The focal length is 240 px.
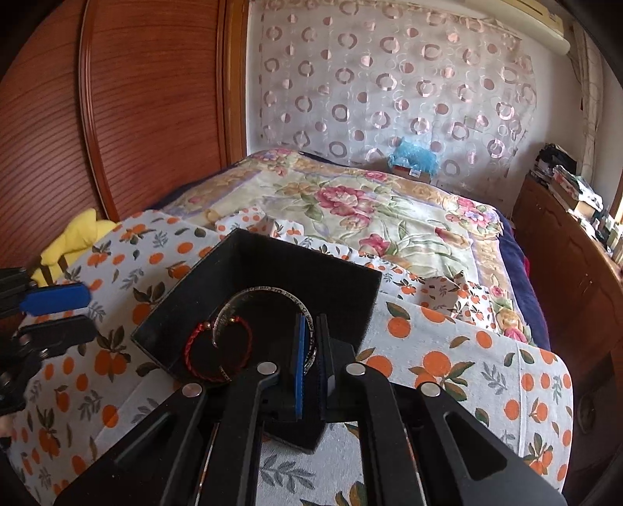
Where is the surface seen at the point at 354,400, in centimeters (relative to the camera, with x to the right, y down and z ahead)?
(1.4, 4.5, 6.8)

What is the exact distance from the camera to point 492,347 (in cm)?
17.3

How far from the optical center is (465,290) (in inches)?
20.60

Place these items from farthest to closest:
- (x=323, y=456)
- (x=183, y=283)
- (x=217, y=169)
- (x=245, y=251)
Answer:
(x=217, y=169) → (x=245, y=251) → (x=183, y=283) → (x=323, y=456)

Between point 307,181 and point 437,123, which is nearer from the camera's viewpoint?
point 307,181

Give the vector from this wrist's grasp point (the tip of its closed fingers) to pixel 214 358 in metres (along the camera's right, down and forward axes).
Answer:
(-0.076, 0.039, 0.038)

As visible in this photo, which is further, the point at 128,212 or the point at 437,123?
the point at 437,123

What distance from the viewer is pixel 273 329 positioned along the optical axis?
190mm

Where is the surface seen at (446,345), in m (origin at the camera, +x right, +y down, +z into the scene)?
(0.122, 0.074, 0.182)

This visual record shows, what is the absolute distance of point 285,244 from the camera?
0.19m

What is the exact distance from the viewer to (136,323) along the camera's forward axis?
183 millimetres

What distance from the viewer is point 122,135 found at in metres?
0.57

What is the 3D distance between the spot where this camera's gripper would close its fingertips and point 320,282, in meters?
0.06

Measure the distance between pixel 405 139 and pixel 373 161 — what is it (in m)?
0.33

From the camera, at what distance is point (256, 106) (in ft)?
5.91

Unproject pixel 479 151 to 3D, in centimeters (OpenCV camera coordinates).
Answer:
(128.1, -84.3, 134.3)

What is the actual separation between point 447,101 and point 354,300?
189.3 centimetres

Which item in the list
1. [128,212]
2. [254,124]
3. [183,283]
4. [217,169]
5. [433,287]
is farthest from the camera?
[254,124]

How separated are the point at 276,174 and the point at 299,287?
103.4 centimetres

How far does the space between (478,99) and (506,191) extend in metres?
0.77

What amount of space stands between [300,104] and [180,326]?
6.720 ft

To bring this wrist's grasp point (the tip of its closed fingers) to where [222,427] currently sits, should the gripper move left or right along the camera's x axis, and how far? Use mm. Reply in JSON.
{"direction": "left", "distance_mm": 24}

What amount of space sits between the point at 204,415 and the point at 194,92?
3.921 ft

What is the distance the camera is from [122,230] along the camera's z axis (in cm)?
29.4

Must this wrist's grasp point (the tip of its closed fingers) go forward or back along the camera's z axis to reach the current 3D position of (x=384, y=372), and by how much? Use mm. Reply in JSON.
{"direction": "forward", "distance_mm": 38}

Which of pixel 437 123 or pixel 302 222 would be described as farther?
pixel 437 123

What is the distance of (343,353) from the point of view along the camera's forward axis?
9.1 cm
